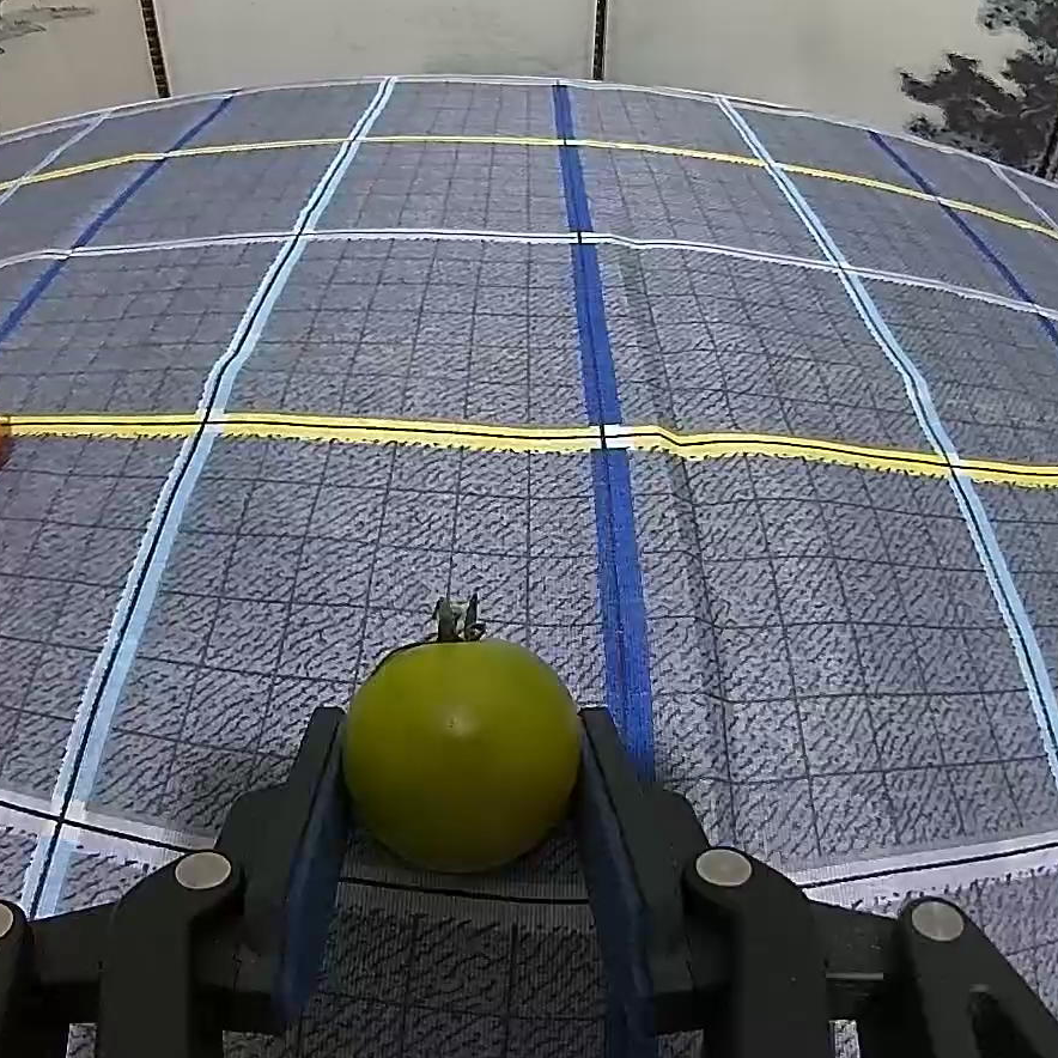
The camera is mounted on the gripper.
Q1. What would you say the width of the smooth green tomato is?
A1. 36 mm

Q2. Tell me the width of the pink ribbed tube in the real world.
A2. not in the image

